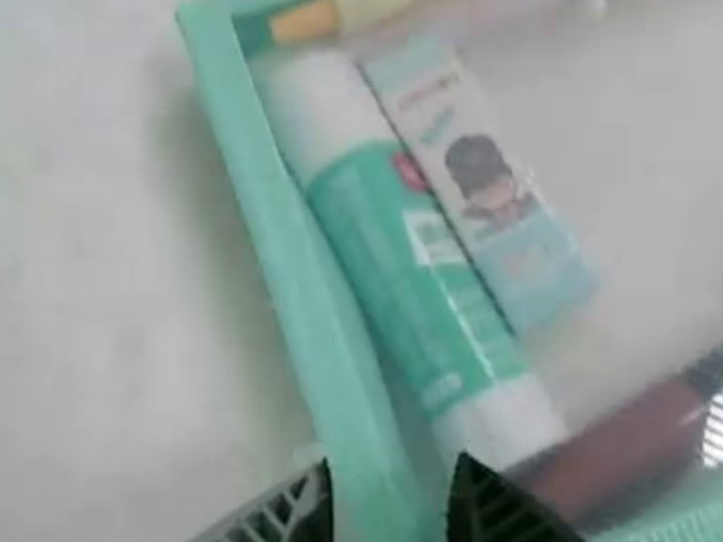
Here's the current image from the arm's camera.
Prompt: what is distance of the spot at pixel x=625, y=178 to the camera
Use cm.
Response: Depth: 18.2 cm.

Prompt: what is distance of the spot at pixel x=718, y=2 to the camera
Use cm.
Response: Depth: 19.0 cm.

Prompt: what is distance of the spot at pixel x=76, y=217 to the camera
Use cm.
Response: Depth: 19.9 cm.

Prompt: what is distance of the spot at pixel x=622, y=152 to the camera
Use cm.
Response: Depth: 18.4 cm.

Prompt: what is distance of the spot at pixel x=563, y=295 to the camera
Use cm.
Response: Depth: 16.7 cm.

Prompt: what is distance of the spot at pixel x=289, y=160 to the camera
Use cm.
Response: Depth: 17.9 cm.

